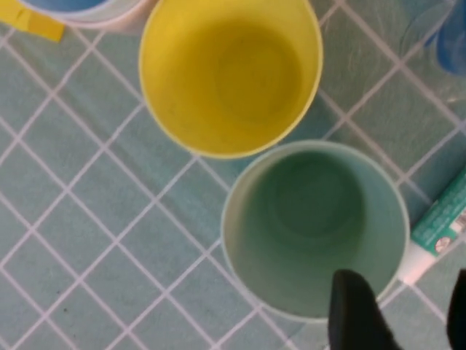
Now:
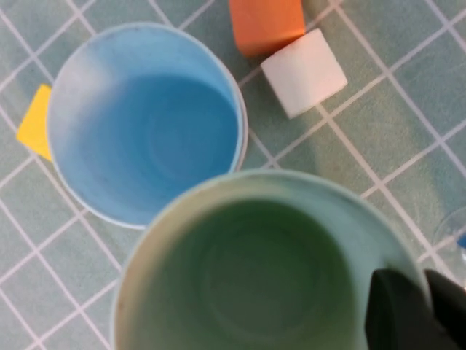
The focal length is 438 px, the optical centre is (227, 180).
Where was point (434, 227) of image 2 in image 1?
[400, 37]
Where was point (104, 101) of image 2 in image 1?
out of view
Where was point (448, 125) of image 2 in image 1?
out of view
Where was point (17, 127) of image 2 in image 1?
out of view
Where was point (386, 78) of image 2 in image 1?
out of view
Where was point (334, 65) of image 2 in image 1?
out of view
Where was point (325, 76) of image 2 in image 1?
out of view
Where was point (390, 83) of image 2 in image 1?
out of view
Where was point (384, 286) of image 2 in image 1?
on the gripper
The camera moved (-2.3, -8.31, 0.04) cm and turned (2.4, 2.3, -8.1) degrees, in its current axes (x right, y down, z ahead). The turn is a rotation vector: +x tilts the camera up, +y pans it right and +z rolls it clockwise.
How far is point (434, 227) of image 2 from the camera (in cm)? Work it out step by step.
Match in image 1: (400, 37)
Lens distortion: small
Without the rotation = (400, 37) rotated by (-2.4, -2.3, 8.1) degrees = (395, 83)
Disparity in y = 83 - 227 = -144 px
Pixels from centre = 83 - 180 = -97 px
Depth = (focal length · move down - pixels from centre · move ahead) / disparity = (438 · (-8.31) - (-97) · 0.04) / (-144) = (-3639.78 - (-3.88)) / (-144) = -3635.9 / (-144) = 25.2 cm
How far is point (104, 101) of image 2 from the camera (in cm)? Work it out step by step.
Match in image 1: out of view, so can't triangulate
Depth by eye ≈ 20.2 cm
